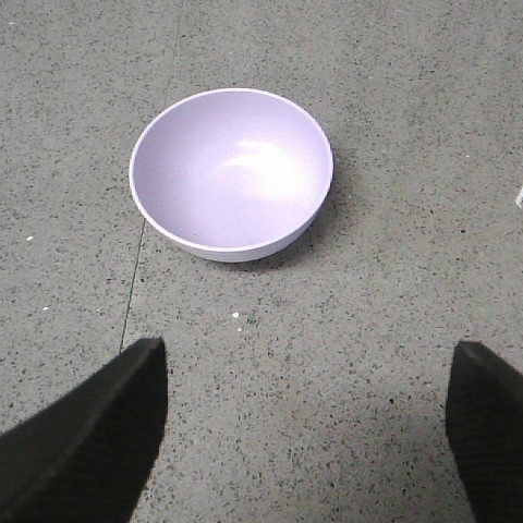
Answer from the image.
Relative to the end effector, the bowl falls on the left.
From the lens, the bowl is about four hundred six millimetres away.
